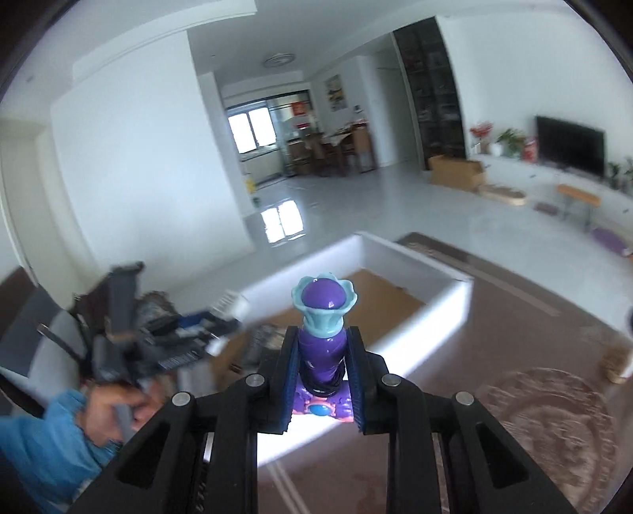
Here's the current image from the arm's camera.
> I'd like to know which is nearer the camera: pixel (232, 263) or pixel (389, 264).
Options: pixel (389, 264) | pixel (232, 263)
pixel (389, 264)
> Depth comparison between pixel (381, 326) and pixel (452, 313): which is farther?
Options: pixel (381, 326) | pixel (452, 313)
pixel (381, 326)
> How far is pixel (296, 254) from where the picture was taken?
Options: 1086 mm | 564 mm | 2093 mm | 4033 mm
2093 mm
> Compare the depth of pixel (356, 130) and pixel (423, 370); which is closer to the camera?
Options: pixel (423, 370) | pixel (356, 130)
pixel (423, 370)
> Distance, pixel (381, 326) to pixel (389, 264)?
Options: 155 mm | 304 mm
155 mm
